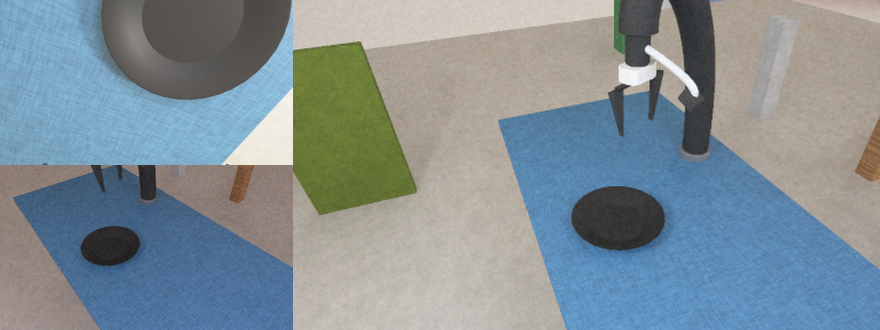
the plate located at (x=192, y=42) distance from viewpoint: 341 millimetres
lens-to-surface at (x=195, y=114) distance: 409 millimetres
deeper object, the surface at (x=270, y=14) vs the surface at (x=32, y=151): the surface at (x=32, y=151)
distance from camera to the surface at (x=70, y=150): 448 millimetres
the surface at (x=274, y=111) rearward offset from the surface at (x=158, y=108): 945 millimetres
the surface at (x=274, y=128) depth from viewpoint: 1409 millimetres
